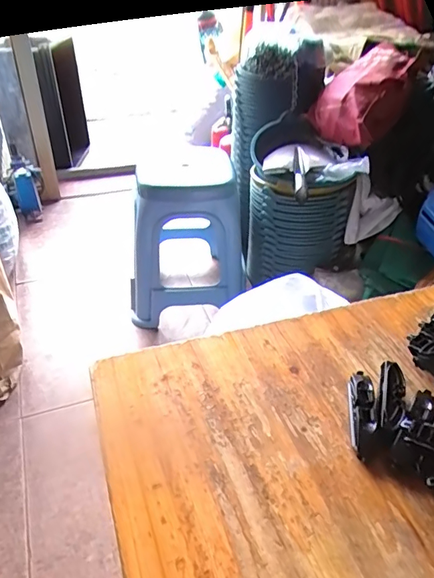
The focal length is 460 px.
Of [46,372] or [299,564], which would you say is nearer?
[299,564]

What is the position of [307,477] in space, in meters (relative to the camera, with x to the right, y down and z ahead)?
(0.065, 0.137, 0.335)

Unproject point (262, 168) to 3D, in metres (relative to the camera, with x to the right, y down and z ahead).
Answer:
(0.128, -0.338, 1.293)

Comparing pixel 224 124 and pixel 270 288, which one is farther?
pixel 224 124

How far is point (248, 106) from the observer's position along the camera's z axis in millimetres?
1460

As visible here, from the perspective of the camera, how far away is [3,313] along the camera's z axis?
1322mm

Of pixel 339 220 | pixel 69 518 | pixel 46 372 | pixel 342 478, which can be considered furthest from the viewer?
pixel 46 372

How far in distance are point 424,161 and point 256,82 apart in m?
0.536

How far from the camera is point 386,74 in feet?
4.109

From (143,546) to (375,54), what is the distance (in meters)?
1.416

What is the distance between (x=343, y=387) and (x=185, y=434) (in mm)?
144

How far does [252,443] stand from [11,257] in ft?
5.763

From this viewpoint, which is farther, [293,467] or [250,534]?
[293,467]

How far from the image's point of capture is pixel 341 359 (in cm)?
42.9

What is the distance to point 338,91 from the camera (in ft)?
4.232

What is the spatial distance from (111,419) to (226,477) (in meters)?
0.107

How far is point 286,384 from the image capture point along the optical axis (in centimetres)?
40.3

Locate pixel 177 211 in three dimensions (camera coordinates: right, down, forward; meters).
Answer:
(-0.123, -0.240, 1.421)

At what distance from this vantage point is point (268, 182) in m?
1.273

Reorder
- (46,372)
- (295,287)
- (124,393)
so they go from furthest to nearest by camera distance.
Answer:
(46,372) → (295,287) → (124,393)

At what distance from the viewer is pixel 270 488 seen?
0.328 m

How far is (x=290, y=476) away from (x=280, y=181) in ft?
3.290

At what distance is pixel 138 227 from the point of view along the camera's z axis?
1413 millimetres
